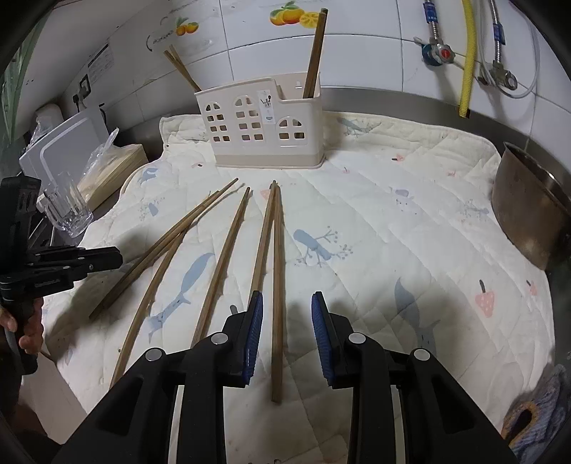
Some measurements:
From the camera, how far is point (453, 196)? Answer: Roughly 23.3 cm.
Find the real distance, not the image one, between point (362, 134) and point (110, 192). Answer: Best guess: 57.6 cm.
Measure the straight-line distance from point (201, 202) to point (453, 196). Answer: roughly 35.3 cm
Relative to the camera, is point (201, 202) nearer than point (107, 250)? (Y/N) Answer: N
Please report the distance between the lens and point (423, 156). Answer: 30.2 cm or so.
